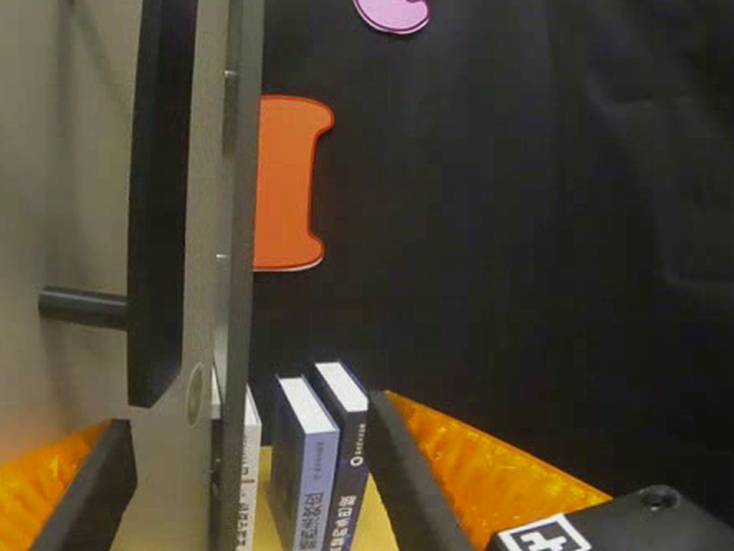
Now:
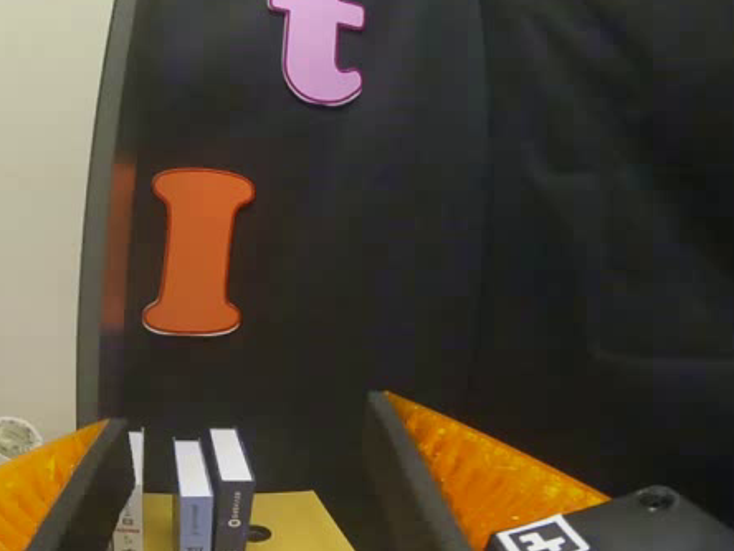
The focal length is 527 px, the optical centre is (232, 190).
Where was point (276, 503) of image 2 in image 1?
hidden
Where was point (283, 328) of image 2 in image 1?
[367, 260]
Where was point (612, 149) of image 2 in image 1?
[673, 79]
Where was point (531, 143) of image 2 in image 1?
[592, 74]
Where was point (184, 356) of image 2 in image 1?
[279, 291]
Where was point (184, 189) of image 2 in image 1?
[261, 118]
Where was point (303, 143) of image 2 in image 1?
[377, 70]
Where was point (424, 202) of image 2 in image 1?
[495, 131]
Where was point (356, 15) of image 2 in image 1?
out of view
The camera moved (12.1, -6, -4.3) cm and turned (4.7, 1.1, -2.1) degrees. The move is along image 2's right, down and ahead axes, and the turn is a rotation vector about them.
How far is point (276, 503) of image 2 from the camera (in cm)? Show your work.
In image 1: hidden, so can't triangulate
Estimated depth ~ 84.2 cm
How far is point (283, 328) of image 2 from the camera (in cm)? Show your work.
In image 1: (367, 260)
Lens distortion: too large to triangulate
Estimated depth ~ 94.8 cm
